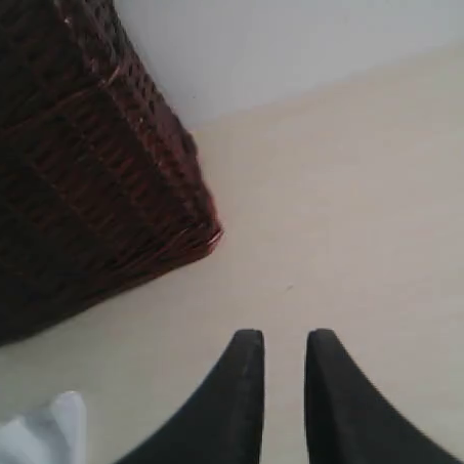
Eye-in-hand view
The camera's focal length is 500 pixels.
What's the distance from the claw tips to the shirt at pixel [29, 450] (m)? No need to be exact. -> Something like 0.41m.
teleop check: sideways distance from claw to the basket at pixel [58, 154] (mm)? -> 168mm left.
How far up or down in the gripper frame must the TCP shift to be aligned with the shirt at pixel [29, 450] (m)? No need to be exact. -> It's 0.26m down.
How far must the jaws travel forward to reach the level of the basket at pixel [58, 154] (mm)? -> 283mm or so.
